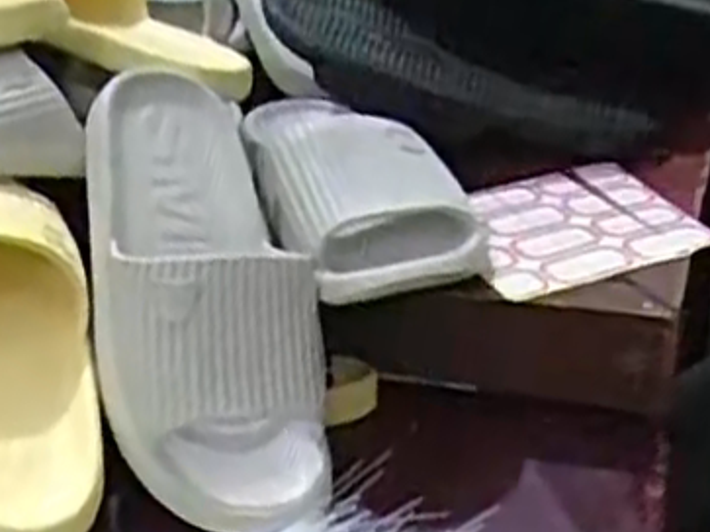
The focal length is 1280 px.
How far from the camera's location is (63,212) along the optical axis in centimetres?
73.8

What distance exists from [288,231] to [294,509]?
18.0cm

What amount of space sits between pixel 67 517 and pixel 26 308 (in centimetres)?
11.1

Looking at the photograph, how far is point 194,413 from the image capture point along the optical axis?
64.9 cm

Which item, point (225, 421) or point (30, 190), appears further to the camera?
point (30, 190)

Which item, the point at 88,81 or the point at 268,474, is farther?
the point at 88,81

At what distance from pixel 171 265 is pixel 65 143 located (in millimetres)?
138

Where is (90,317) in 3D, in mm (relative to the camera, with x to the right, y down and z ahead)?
(-142, 28, 684)

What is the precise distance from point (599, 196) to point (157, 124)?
0.940ft

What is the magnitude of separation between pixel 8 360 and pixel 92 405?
50 mm

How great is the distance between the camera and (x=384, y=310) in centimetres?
69.6

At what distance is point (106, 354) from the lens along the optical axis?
67.0 cm

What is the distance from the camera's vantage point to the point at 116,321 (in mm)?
668

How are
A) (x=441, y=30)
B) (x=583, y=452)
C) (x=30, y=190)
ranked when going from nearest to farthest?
(x=30, y=190) < (x=583, y=452) < (x=441, y=30)

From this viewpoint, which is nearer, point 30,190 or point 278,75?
point 30,190

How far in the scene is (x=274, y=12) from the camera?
0.833 m

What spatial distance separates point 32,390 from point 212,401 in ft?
0.308

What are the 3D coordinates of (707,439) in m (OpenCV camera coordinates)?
(0.236, 0.116, 0.859)

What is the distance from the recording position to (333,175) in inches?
29.91

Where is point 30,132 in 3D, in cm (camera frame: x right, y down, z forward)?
(-18.6, -7.7, 72.8)

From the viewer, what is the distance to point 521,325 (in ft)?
2.301

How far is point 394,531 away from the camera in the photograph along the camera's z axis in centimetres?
65.1

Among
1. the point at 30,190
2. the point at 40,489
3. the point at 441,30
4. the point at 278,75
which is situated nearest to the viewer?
the point at 40,489
